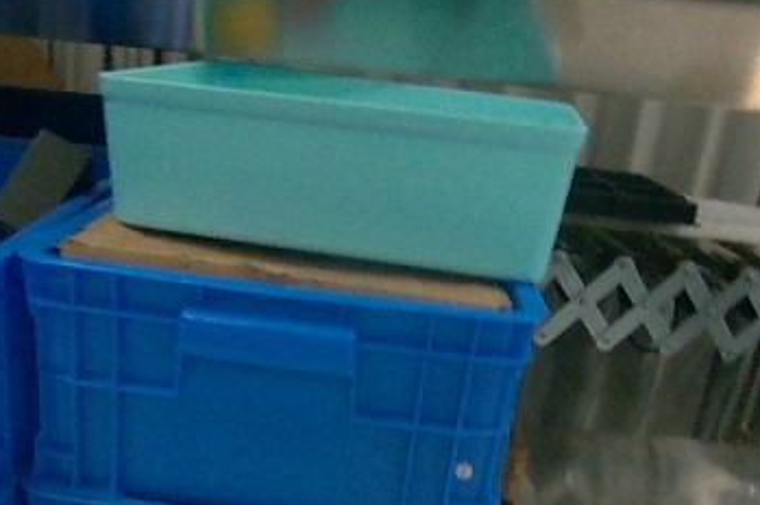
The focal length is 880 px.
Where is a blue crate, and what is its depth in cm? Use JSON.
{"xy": [323, 408], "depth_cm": 53.6}
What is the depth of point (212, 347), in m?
0.51
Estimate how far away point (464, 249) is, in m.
0.57
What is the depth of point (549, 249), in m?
0.56
